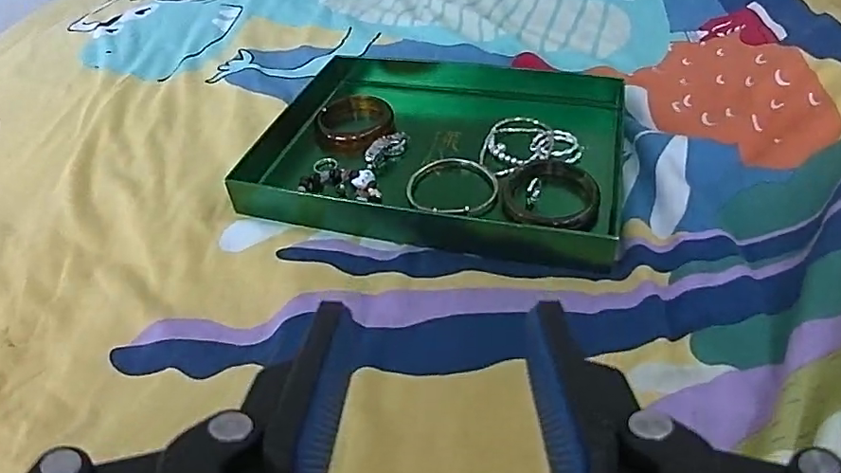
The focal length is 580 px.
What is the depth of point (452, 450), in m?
0.288
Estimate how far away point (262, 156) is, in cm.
49.0
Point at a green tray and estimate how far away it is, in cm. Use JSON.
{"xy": [445, 107], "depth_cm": 56.7}
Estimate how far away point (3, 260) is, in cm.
41.5
